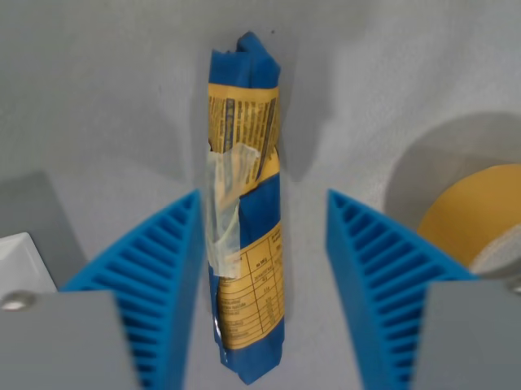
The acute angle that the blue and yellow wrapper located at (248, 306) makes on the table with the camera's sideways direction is 88 degrees.
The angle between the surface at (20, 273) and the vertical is 1 degree.
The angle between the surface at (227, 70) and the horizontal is 51 degrees.
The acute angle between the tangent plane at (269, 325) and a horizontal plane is 48 degrees.
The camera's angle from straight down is 22 degrees.
